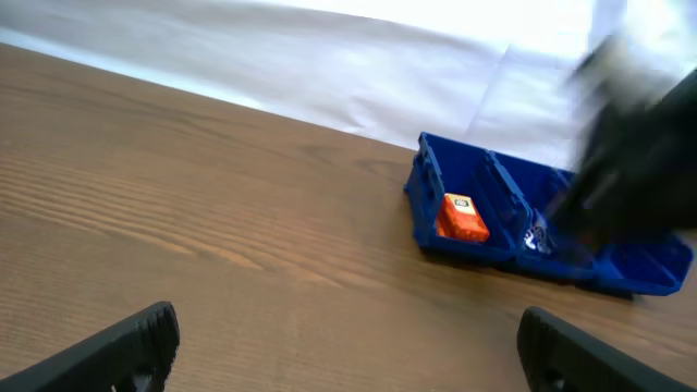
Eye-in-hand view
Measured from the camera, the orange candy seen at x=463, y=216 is 39.4 cm away.
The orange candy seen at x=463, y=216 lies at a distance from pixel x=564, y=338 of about 33.2 cm.
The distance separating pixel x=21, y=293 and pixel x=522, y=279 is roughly 45.9 cm.
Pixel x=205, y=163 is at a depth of 43.2 cm.
